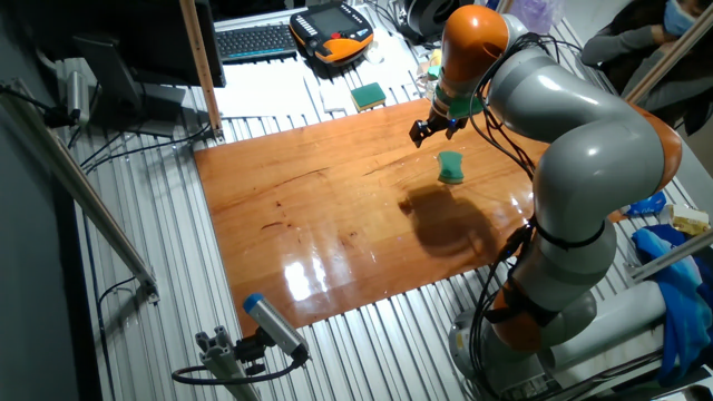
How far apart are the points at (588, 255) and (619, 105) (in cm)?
23.7
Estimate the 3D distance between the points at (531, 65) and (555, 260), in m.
0.326
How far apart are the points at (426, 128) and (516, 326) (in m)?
0.547
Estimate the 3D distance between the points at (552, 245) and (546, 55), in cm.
32.4
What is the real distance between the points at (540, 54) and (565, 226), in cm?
31.0
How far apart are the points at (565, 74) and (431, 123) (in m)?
0.439
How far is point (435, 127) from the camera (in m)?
1.249
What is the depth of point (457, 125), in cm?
130.4
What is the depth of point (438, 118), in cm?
120.0
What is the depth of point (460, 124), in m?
1.303
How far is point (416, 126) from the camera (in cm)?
124.2
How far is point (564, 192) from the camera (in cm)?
70.8
